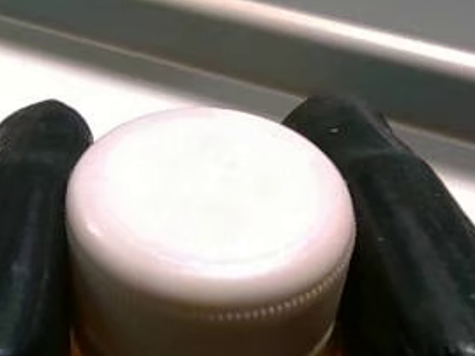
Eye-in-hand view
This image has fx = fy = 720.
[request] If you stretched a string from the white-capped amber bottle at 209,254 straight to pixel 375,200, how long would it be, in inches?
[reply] approx. 0.7 in
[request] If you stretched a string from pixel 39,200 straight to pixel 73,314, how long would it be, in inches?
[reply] approx. 0.5 in
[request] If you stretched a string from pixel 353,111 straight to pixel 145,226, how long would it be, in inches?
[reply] approx. 1.5 in
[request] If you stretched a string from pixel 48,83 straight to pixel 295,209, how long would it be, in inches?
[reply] approx. 3.7 in
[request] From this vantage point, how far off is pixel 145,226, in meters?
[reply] approx. 0.066 m
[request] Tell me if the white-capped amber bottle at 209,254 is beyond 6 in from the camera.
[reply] no
